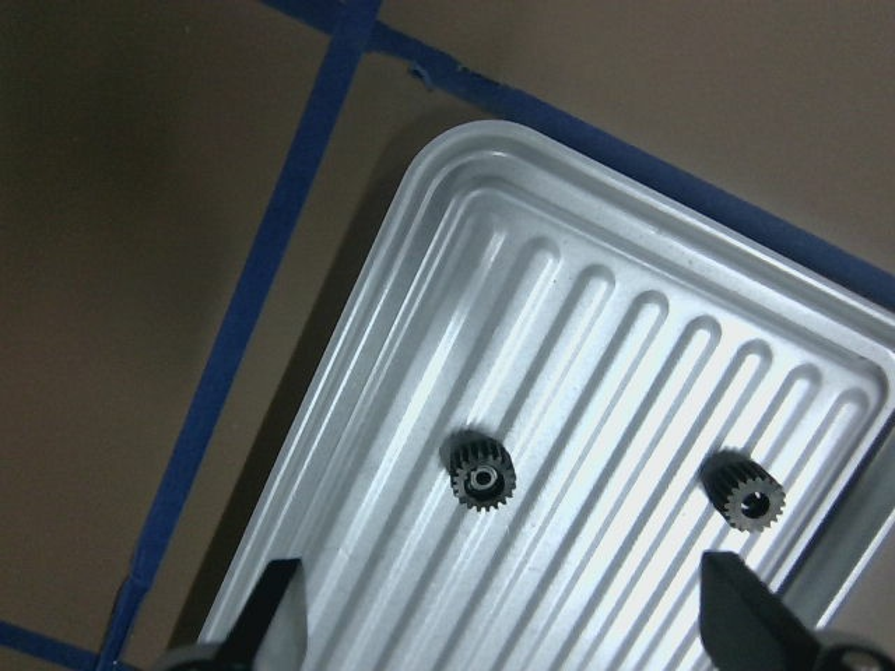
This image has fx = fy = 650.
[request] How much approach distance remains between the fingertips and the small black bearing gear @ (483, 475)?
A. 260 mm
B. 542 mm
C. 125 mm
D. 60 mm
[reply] D.
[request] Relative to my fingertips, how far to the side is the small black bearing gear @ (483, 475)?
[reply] Left: 1 mm.
